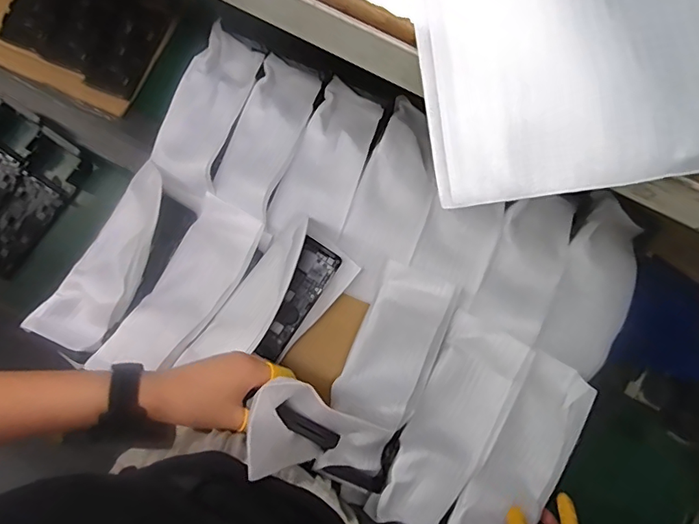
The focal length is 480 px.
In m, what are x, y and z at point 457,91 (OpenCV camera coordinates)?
(0.055, -0.086, 0.244)

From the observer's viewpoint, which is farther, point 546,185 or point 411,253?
point 411,253

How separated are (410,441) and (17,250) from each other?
2.065ft

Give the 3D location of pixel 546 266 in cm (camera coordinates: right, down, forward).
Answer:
(23.1, 0.5, 57.5)

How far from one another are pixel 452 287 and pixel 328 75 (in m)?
0.305

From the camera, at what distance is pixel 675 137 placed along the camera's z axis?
0.235 meters

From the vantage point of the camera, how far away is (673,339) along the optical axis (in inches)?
27.75

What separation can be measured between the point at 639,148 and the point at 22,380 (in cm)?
43.8

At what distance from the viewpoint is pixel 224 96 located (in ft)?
2.021

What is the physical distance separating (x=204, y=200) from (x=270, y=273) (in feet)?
0.453

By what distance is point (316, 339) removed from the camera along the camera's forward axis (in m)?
0.588

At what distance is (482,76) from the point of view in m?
0.241

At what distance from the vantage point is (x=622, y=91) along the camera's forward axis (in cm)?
23.8

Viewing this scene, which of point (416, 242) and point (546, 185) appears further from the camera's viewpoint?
point (416, 242)

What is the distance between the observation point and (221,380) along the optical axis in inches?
17.11

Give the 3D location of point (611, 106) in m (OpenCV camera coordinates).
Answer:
(0.127, -0.075, 0.237)

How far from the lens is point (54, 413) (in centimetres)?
37.1

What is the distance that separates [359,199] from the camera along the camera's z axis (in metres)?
0.595

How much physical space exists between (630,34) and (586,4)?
0.087ft

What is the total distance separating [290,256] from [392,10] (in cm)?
29.7

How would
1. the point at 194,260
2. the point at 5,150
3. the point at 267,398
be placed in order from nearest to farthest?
the point at 267,398, the point at 194,260, the point at 5,150

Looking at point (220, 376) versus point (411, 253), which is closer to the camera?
point (220, 376)

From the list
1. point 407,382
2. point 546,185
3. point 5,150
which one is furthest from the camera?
point 5,150
